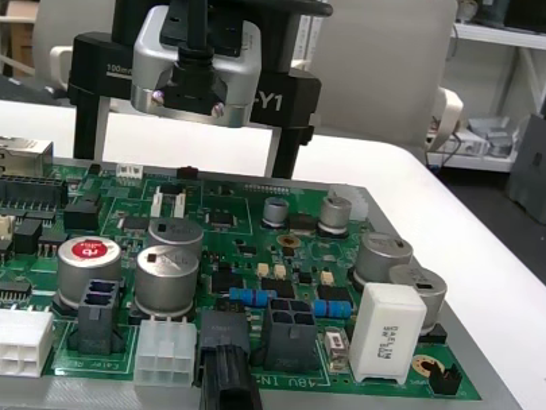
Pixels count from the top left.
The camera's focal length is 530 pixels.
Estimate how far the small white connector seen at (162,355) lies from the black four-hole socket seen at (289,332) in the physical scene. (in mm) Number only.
32
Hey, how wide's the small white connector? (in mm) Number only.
14
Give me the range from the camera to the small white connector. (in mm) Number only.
128
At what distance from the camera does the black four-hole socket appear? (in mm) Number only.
136
